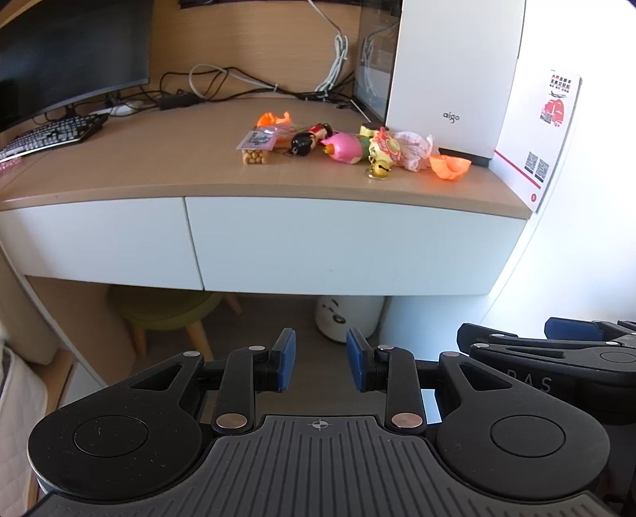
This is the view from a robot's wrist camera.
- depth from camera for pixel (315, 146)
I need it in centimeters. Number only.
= 39.4
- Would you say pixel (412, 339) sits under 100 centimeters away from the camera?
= Yes
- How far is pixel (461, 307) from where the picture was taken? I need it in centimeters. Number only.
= 53.9
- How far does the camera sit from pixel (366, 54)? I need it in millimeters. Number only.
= 486
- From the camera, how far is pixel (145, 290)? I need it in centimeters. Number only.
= 74.7
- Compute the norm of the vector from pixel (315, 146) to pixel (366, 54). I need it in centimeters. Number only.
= 29.4
